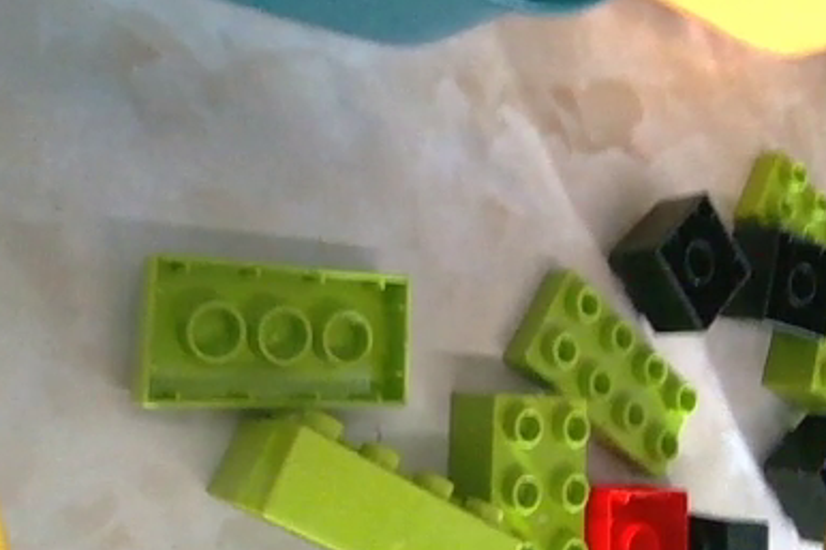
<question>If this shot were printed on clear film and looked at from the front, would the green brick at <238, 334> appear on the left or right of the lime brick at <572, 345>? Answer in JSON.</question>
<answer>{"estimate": "left"}</answer>
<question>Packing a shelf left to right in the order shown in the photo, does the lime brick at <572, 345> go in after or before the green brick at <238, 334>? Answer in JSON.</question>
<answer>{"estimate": "after"}</answer>
